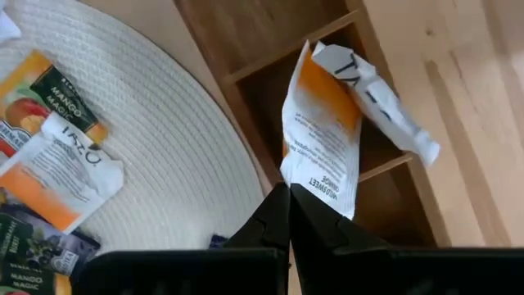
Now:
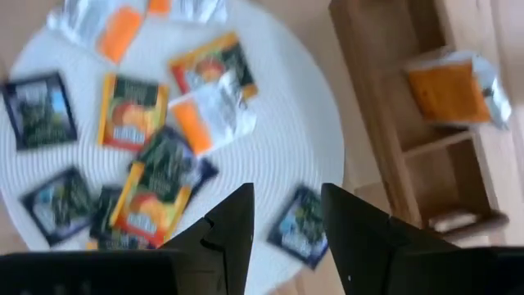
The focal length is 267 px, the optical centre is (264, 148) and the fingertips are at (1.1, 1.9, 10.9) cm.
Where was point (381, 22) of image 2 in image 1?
out of view
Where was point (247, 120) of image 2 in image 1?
[108, 175]
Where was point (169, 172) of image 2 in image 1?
[34, 260]
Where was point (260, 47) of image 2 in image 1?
[88, 64]
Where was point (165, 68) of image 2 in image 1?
out of view
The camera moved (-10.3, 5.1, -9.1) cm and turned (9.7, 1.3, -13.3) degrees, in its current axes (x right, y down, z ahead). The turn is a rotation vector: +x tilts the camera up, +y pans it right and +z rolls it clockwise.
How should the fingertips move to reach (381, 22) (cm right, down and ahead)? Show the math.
Same point in image 1: out of view, so can't triangulate
Depth by eye ≈ 26.5 cm
Right of the camera ≈ 11.7 cm
Down from the camera ≈ -12.7 cm
Offset = (right, down, depth) − fingertips = (11.7, -12.7, 26.5) − (1.1, 1.9, 10.9) = (10.6, -14.6, 15.6) cm
Would the fingertips close on that exact spot? no
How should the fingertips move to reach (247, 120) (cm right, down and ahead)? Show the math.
Same point in image 1: (108, 175)
Lens distortion: small
With the camera's turn undone = (108, 175) rotated by (-9.7, -1.3, 13.3) degrees = (89, 183)
Parallax in x = 89 − 247 = -158 px
Pixels from centre = 89 − 264 = -175 px
Depth = (focal length × move right − pixels from centre × move ahead) / parallax = (267 × (-10.3) − (-175) × (-9.1)) / (-158) = (-2750.1 − 1592.5) / (-158) = -4342.6 / (-158) = 27.5 cm
Right of the camera = (x − centre x) × depth / focal length = (247 − 264) × 27.5 / 267 = -1.8 cm
Down from the camera = (y − centre y) × depth / focal length = (120 − 148) × 27.5 / 267 = -2.9 cm
Offset = (right, down, depth) − fingertips = (-1.8, -2.9, 27.5) − (1.1, 1.9, 10.9) = (-2.9, -4.8, 16.6) cm
Would the fingertips close on that exact spot? no
